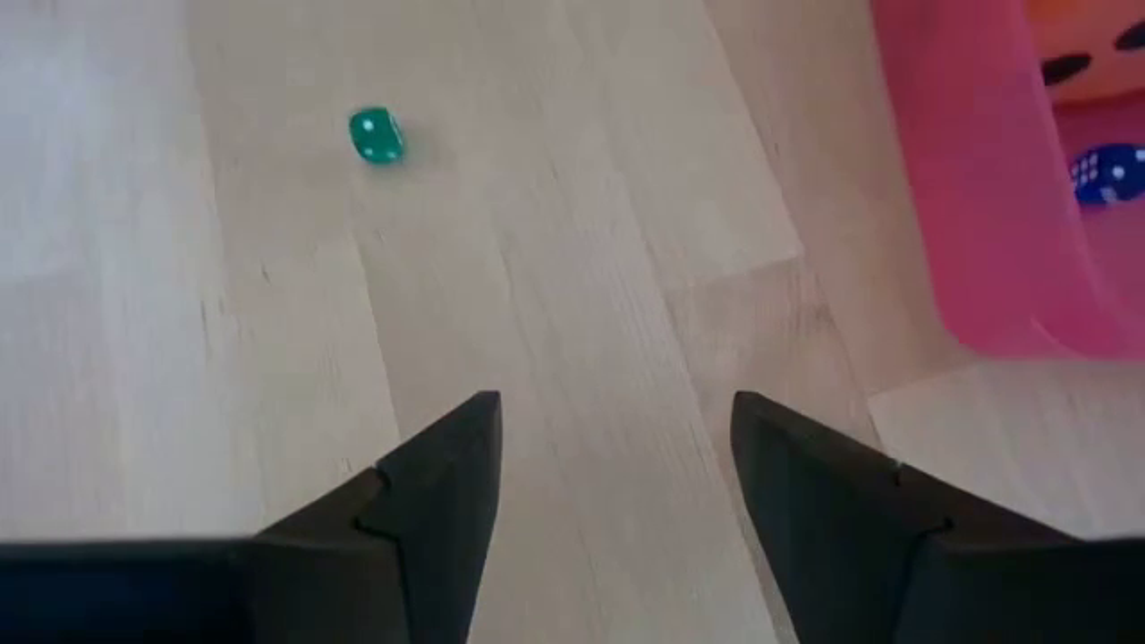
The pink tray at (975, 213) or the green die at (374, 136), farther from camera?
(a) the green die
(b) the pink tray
(a) the green die
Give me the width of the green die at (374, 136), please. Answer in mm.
16 millimetres
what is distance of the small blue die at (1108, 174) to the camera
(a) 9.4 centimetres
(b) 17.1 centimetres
(b) 17.1 centimetres
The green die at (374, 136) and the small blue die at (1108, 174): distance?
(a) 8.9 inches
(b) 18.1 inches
(a) 8.9 inches
